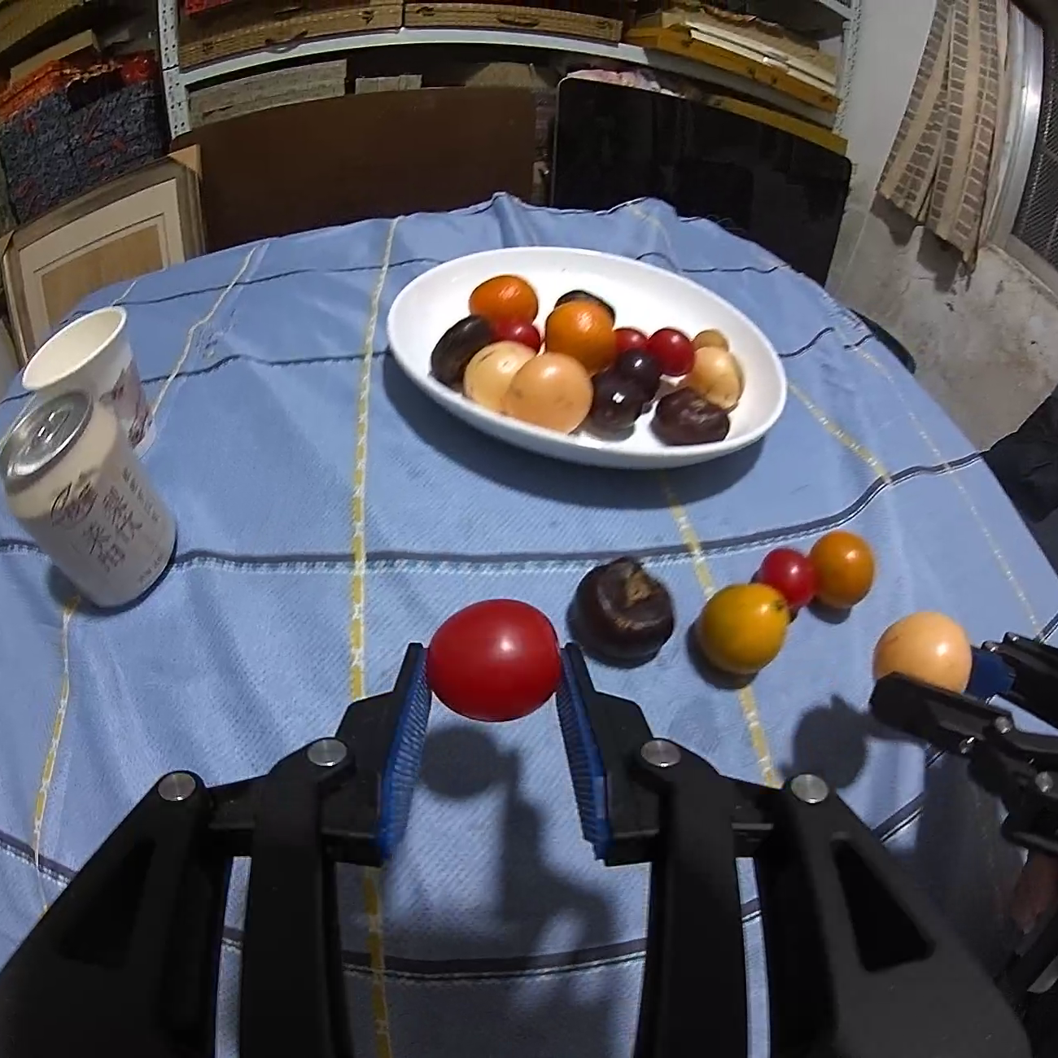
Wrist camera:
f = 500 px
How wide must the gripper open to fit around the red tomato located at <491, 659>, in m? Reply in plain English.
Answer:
I'd estimate 0.031 meters.
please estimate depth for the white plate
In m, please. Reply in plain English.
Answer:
Its depth is about 0.360 meters.
